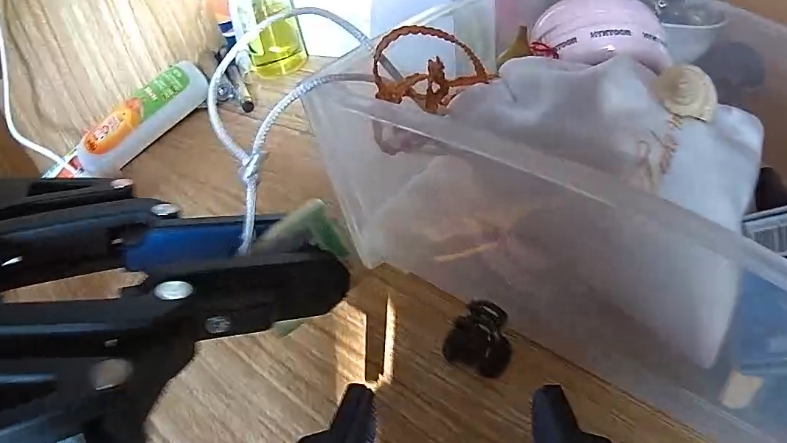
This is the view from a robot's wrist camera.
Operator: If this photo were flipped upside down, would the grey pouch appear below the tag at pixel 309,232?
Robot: yes
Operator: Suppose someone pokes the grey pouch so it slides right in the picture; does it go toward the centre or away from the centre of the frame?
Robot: away from the centre
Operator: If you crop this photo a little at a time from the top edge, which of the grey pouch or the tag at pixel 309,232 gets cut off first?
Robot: the grey pouch
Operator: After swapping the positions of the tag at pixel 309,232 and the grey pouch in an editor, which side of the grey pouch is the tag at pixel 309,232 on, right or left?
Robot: right
